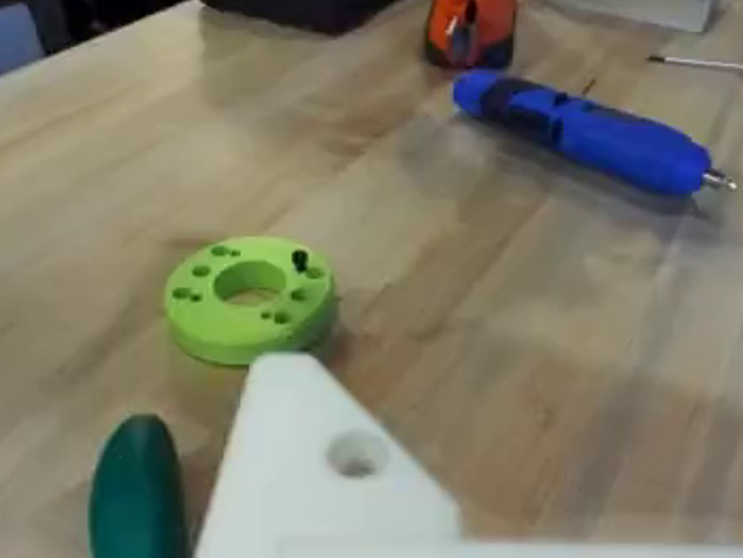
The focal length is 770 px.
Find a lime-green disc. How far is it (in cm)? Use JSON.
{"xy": [252, 286], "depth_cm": 43.3}
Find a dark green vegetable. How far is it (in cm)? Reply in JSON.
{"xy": [137, 520], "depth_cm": 28.7}
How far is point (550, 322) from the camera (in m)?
0.433
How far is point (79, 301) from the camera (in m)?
0.424
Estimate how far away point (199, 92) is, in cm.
63.3
